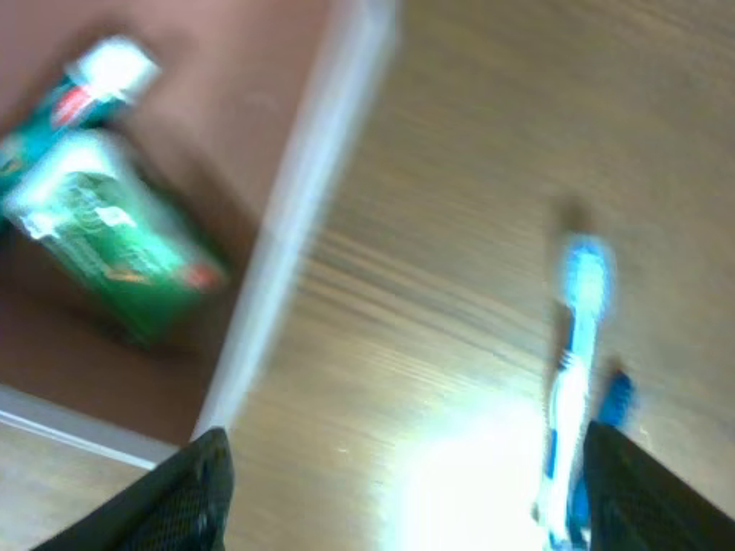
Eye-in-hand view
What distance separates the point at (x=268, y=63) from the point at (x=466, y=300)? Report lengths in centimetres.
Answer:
The point at (x=466, y=300) lies at a distance from the point at (x=268, y=63) of about 15.4 centimetres.
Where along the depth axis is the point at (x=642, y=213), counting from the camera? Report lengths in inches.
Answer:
Along the camera's viewing axis, the point at (x=642, y=213) is 9.6 inches out.
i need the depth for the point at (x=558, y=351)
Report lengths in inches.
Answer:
The z-distance from the camera to the point at (x=558, y=351) is 10.5 inches.
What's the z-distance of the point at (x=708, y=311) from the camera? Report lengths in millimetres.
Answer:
Relative to the camera, the point at (x=708, y=311) sits at a depth of 255 millimetres.
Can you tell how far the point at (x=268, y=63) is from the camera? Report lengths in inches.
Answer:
Along the camera's viewing axis, the point at (x=268, y=63) is 9.4 inches out.
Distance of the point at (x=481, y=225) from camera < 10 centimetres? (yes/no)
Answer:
no
